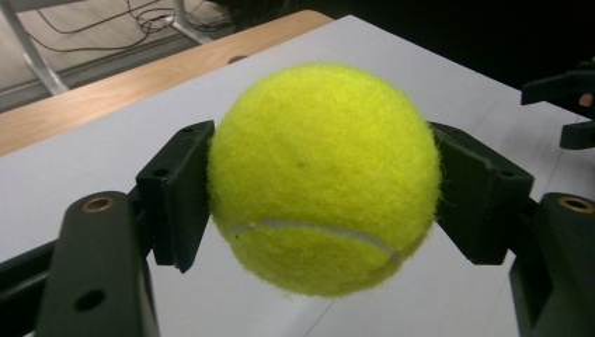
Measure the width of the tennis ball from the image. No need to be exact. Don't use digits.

five centimetres

